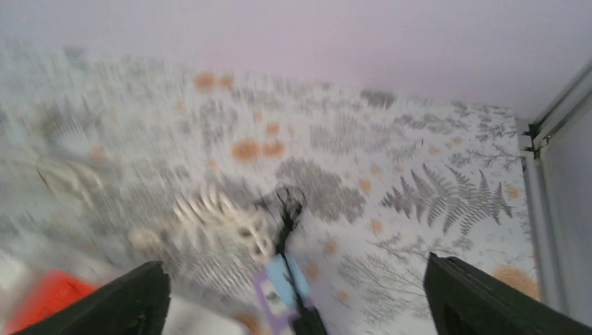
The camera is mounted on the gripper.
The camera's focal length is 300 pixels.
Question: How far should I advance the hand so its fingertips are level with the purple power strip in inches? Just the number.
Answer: 5

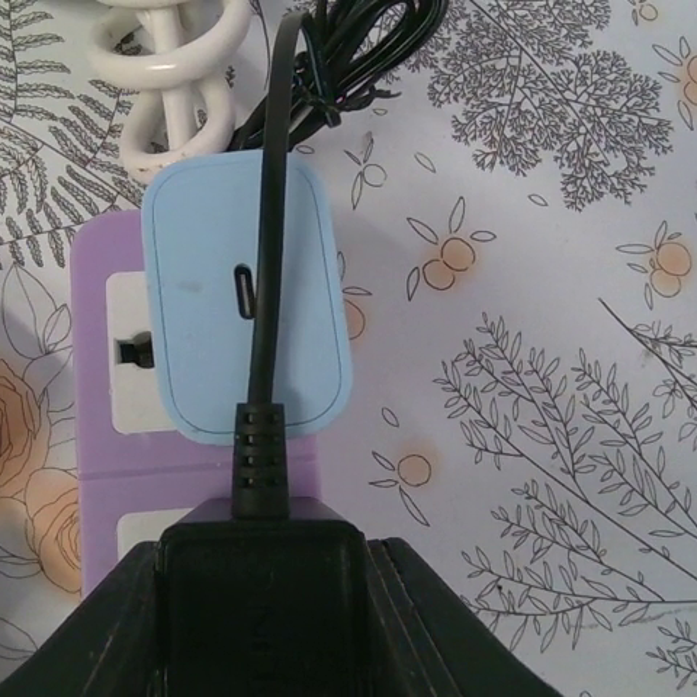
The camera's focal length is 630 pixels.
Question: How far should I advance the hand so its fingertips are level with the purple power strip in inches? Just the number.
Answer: 1

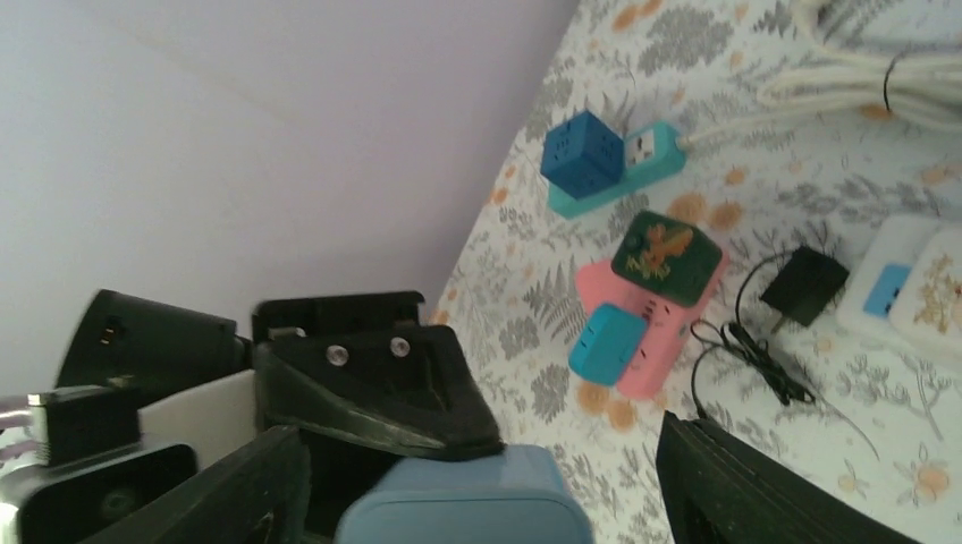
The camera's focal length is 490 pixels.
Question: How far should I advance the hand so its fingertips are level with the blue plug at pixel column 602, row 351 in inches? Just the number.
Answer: 10

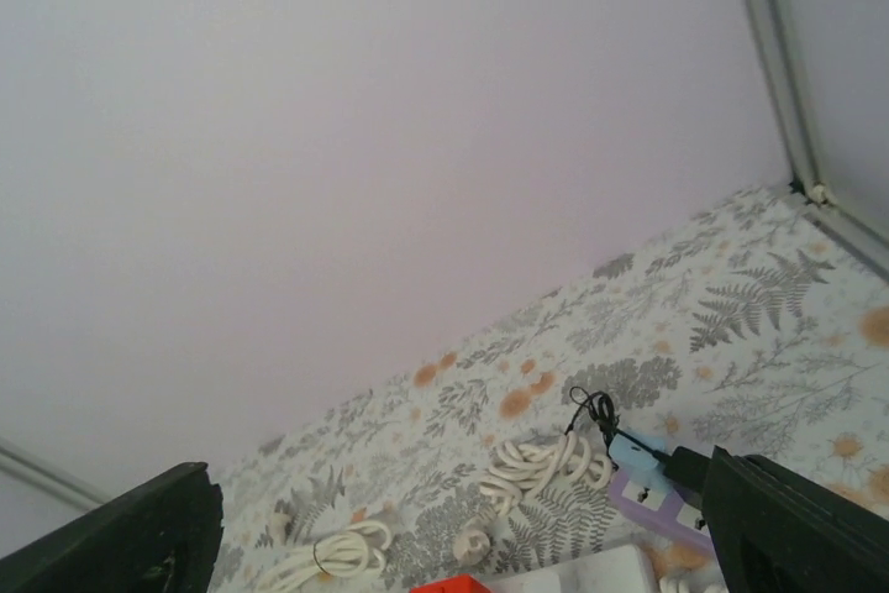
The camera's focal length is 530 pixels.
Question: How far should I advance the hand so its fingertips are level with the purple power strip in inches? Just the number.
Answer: 9

